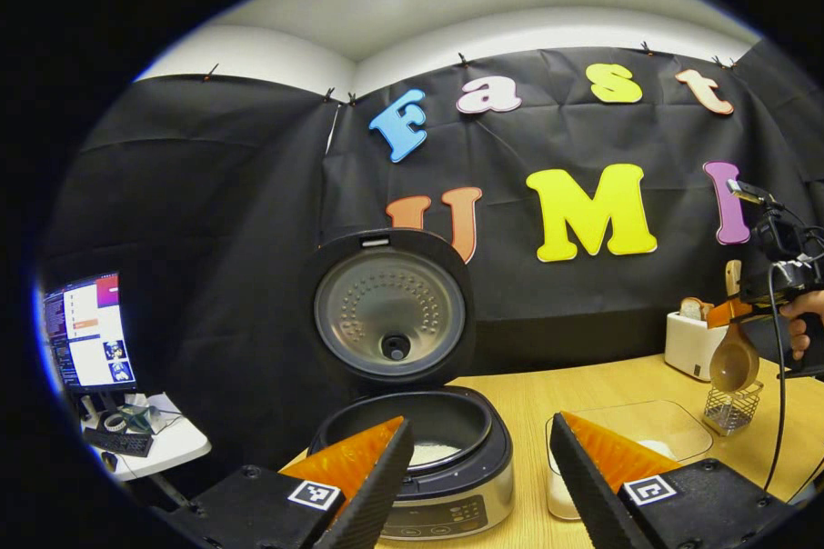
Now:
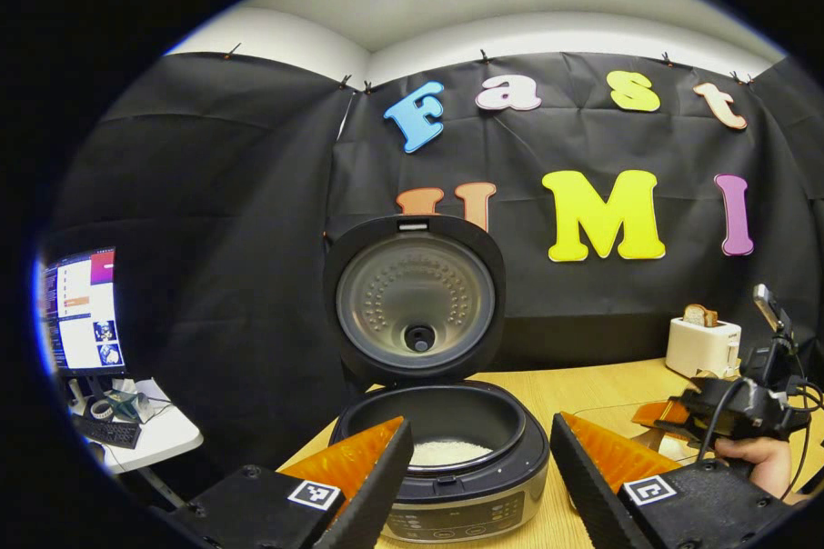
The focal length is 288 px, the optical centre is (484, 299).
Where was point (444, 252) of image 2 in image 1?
[410, 264]
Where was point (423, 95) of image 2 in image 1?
[405, 104]
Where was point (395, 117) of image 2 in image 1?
[379, 128]
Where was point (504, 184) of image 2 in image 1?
[489, 188]
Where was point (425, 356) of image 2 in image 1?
[402, 364]
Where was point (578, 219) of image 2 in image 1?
[565, 218]
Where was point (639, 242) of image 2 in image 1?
[629, 236]
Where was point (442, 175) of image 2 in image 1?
[429, 183]
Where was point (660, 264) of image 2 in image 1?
[652, 258]
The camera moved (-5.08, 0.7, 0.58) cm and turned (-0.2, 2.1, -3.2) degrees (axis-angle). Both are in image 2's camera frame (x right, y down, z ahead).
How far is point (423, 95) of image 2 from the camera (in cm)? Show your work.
Same point in image 1: (405, 104)
Lens distortion: too large to triangulate
Depth by eye ≈ 78.7 cm
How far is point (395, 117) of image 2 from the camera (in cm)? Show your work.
Same point in image 1: (379, 128)
Lens distortion: too large to triangulate
Depth by eye ≈ 81.6 cm
